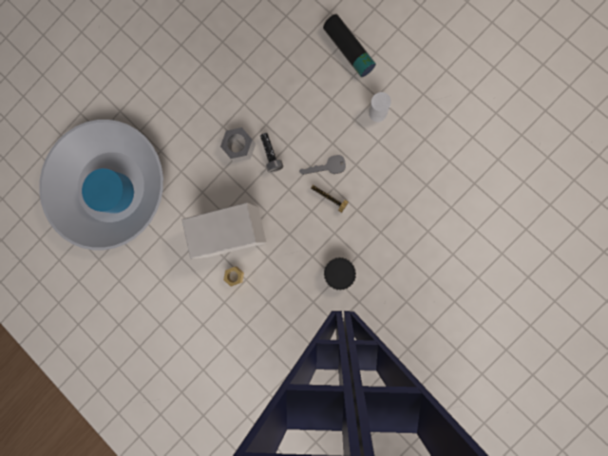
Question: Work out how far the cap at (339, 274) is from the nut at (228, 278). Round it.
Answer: 12 centimetres

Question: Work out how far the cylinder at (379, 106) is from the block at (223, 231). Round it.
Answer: 20 centimetres

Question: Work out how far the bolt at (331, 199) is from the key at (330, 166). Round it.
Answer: 4 centimetres

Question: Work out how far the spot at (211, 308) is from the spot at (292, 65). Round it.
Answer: 29 centimetres

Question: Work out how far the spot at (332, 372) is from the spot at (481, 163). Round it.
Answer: 28 centimetres

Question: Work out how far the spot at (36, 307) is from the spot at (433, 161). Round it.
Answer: 49 centimetres

